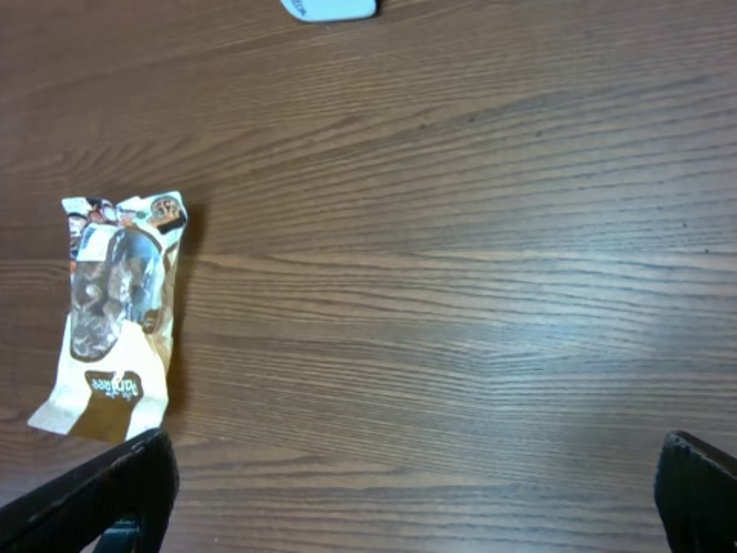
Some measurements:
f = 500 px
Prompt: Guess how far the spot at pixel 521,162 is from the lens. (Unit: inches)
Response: Around 14.3 in.

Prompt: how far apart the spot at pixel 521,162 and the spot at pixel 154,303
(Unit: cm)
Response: It comes to 33.8 cm.

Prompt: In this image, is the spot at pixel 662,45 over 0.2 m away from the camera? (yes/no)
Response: yes

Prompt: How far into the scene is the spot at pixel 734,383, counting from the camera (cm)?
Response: It's 28.7 cm away.

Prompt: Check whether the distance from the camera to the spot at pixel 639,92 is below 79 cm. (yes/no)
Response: yes

